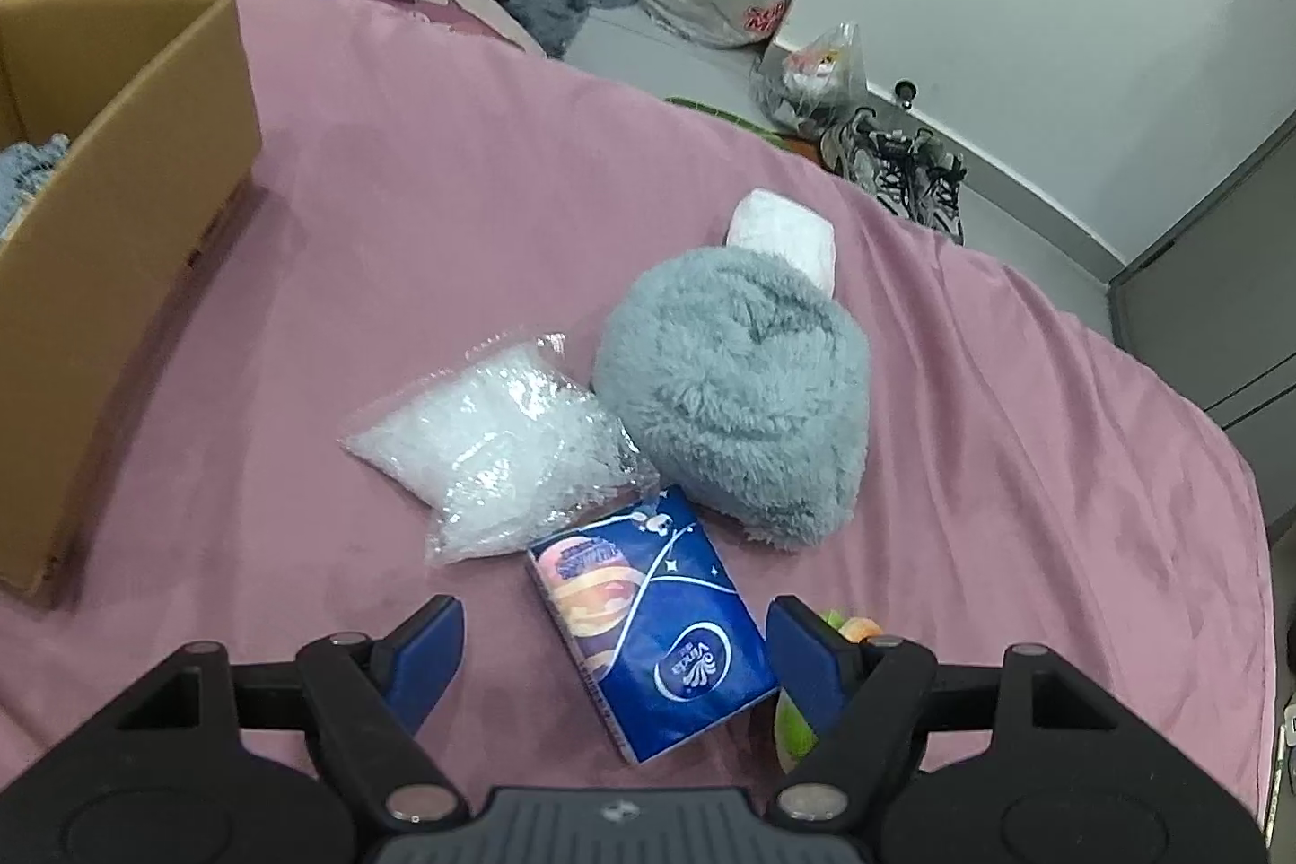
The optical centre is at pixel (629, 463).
<question>Estimate where the blue printed tissue pack is relative to the camera in 3D, returning x, y, z in cm with axes x right, y down, z forward.</question>
<answer>(1.4, 5.5, 17.8)</answer>
<question>Output the position of the grey plush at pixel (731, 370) relative to the camera: x, y, z in cm, axes x right, y down, z forward.</question>
<answer>(3.1, -2.0, 17.6)</answer>
